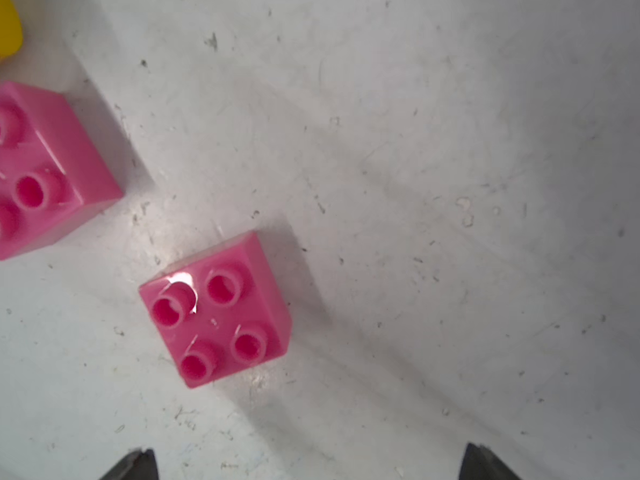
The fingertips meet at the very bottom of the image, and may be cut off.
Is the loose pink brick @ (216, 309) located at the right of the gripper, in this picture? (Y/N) N.
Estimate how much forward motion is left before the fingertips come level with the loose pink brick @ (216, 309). Approx. 1.9 cm.
